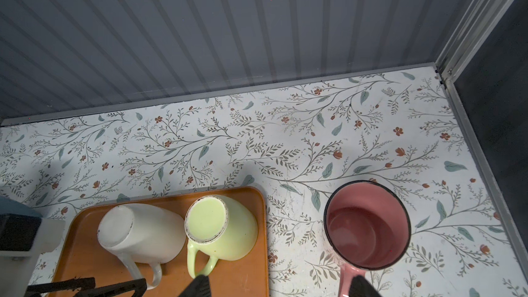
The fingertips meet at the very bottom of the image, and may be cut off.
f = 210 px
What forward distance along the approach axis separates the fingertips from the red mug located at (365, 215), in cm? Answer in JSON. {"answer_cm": 18.9}
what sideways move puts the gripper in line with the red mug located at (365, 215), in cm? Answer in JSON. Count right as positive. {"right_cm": 12.5}
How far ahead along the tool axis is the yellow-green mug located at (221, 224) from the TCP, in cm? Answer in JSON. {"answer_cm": 13.4}
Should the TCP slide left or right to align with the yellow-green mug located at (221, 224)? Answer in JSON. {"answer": "left"}
